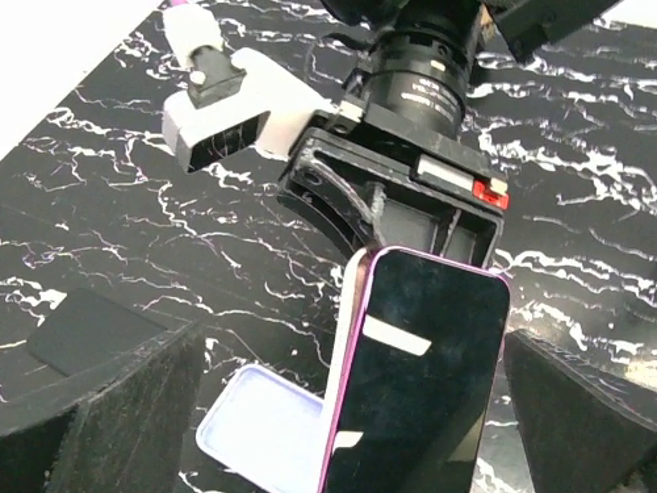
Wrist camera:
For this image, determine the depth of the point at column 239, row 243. 49.4 centimeters
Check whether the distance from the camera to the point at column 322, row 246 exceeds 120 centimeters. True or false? false
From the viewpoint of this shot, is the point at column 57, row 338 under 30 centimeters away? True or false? false
